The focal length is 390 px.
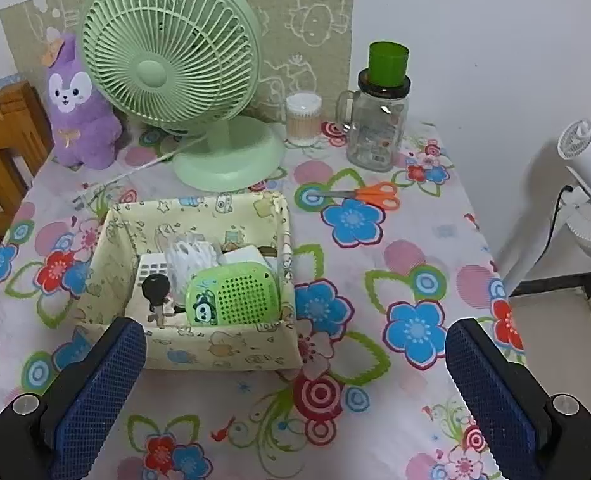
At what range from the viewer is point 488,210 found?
864mm

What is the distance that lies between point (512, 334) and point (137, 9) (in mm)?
530

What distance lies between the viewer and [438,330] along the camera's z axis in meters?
0.406

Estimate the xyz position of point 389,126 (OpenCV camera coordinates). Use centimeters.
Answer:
(12.8, -15.3, 50.4)

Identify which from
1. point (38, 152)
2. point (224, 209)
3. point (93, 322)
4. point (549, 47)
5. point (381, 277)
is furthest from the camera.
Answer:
point (38, 152)

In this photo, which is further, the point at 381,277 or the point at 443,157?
the point at 443,157

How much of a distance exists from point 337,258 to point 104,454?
0.347 metres

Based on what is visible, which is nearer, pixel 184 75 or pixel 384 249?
pixel 184 75

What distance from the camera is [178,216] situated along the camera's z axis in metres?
0.408

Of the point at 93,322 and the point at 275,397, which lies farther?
the point at 275,397

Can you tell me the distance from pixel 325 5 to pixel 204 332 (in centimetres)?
48.4

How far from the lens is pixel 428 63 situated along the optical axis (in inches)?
22.88

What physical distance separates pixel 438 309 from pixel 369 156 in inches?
9.61

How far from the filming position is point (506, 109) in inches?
25.53

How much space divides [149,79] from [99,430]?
370 mm

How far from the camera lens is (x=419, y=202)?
1.741 feet

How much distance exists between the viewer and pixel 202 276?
1.154 feet

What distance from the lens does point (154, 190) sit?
0.553 meters

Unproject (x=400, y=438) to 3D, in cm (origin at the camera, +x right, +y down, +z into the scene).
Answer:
(10.0, 19.3, 33.2)

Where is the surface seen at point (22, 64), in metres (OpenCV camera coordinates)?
(-0.494, -0.307, 0.522)

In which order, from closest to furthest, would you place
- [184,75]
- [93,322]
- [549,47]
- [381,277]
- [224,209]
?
[93,322], [184,75], [224,209], [381,277], [549,47]

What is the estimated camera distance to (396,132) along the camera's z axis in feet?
1.681

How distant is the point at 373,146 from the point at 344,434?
14.82 inches
